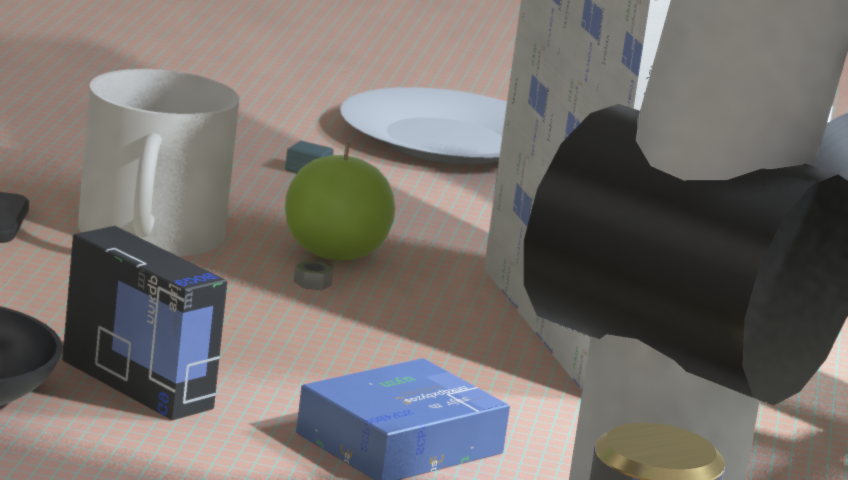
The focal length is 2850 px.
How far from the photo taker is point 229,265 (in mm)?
1667

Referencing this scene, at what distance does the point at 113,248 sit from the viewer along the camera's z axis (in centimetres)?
146.4

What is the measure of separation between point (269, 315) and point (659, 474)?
1.658 ft

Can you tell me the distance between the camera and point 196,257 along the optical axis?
167.2 centimetres

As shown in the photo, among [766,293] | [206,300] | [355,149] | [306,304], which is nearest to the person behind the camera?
[766,293]

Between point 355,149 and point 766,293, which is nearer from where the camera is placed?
point 766,293

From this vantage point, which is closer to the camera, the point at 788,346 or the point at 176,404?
the point at 788,346

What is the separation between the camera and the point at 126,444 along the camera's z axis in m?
1.413

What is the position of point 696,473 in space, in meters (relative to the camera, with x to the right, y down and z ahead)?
(0.108, 0.093, 1.134)

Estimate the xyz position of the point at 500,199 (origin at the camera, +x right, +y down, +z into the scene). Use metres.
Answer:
(0.045, -0.024, 1.685)

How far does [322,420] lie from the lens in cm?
143.3

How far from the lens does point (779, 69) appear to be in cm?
119.4

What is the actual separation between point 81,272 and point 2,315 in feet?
0.157

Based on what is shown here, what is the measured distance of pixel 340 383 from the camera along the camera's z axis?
4.752 ft

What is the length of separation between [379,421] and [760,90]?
30.9 cm

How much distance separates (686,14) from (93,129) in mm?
547

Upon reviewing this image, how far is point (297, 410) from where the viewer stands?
4.853 ft
